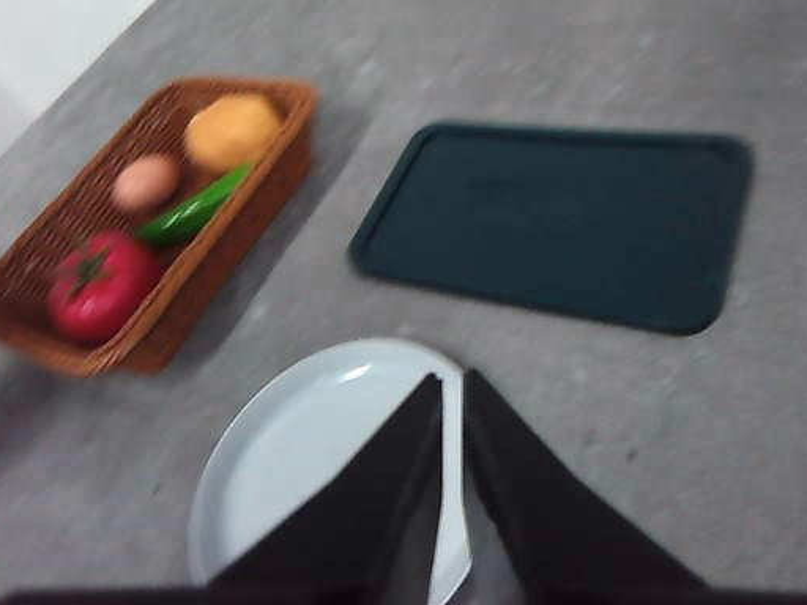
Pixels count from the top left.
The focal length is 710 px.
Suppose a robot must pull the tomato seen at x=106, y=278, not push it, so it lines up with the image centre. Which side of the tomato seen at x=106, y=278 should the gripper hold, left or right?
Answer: right
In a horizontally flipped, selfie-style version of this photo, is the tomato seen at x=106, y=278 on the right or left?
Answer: right
